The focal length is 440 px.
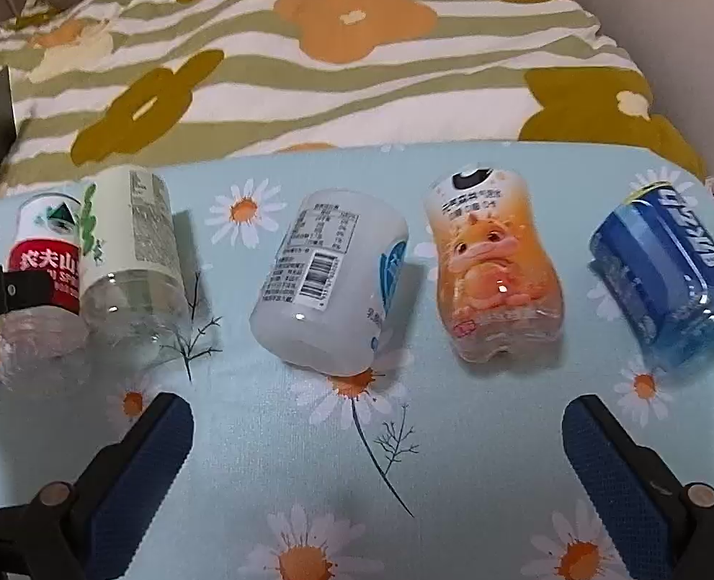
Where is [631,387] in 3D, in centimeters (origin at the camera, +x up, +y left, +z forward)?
(-5.5, -15.1, 20.7)

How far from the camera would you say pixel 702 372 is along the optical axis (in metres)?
0.201

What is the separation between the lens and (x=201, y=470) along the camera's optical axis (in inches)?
8.36

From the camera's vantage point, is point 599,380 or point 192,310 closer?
point 599,380

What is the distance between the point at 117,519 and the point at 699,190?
0.355 meters

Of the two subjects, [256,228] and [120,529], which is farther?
[256,228]

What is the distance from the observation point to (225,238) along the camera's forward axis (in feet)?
0.913

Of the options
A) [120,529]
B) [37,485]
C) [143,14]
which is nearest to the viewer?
[120,529]

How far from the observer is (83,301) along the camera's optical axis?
0.670 ft

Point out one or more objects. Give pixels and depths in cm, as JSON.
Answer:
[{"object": "table", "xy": [445, 468], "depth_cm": 20.2}, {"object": "striped flowered quilt", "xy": [344, 70], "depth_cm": 63.6}]

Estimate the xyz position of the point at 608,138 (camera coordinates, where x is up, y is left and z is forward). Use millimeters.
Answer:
(148, -248, 368)

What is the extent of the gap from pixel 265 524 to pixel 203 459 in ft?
0.159

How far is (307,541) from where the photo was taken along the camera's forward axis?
0.192 metres

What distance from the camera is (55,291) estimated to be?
0.215 metres

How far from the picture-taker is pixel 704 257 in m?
0.170

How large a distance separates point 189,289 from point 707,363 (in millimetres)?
322

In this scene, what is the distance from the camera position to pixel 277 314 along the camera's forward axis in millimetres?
188

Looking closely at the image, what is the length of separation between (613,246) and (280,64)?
0.596 m
